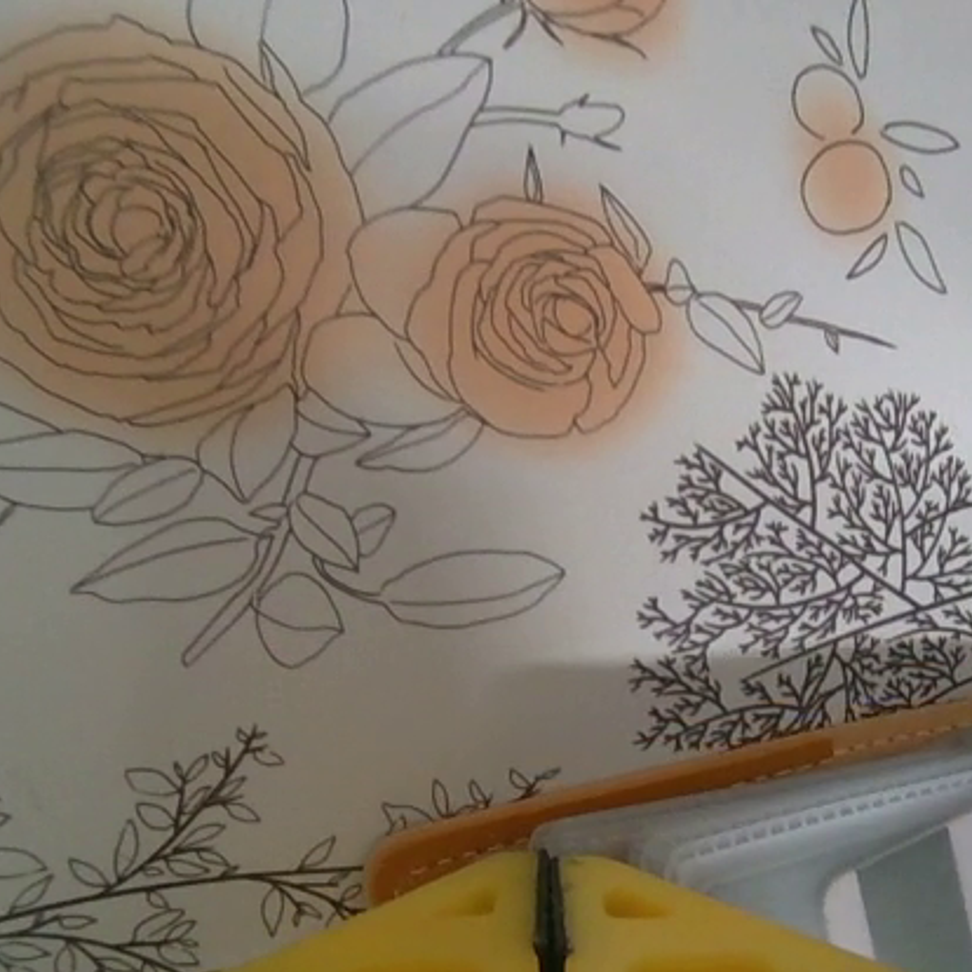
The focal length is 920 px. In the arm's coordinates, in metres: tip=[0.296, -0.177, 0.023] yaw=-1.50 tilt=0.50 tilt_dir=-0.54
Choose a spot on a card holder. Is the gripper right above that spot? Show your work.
Card holder: pixel (785, 752)
Spot straight below the gripper: (521, 862)
Offset right in the picture ≈ 0.034 m
Offset up in the picture ≈ 0.011 m
Picture right, in the arm's axes = (cos(yaw), sin(yaw)) = (cos(-1.50), sin(-1.50)) = (0.071, -0.997)
Picture up, in the arm's axes = (-sin(yaw), cos(yaw)) = (0.997, 0.071)
Move = offset right × picture right + offset up × picture up = 0.034 × (0.071, -0.997) + 0.011 × (0.997, 0.071) = (0.013, -0.033) m
New position = tip + move = (0.296, -0.177) + (0.013, -0.033) = (0.309, -0.210) m
Distance to move = √(0.013² + (-0.033)²) = 0.035 m
Lined up (within 0.02 m)? 0.035 ≥ 0.02, so no
